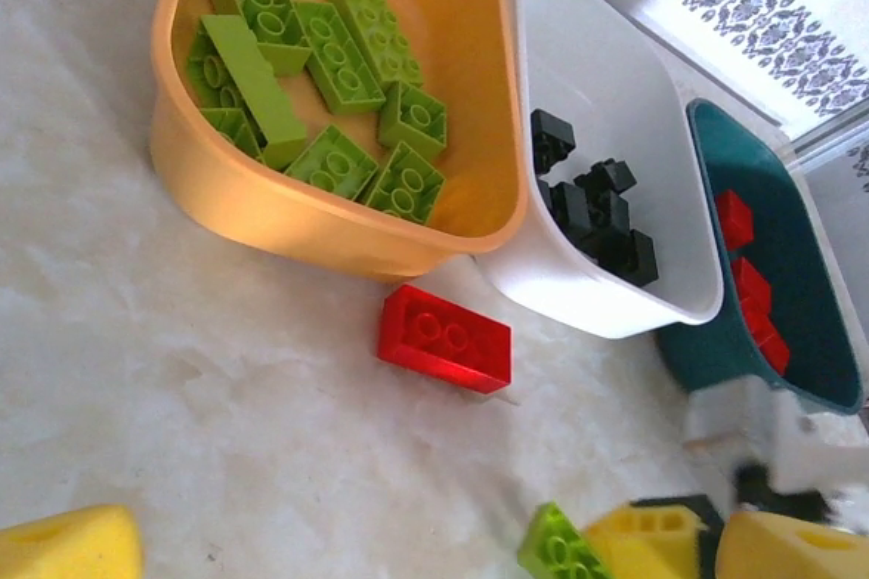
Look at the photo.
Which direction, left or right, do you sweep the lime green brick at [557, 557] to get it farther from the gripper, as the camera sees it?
right
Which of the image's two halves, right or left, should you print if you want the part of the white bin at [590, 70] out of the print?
left
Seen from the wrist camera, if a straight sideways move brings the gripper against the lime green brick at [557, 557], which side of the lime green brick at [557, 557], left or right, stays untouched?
right
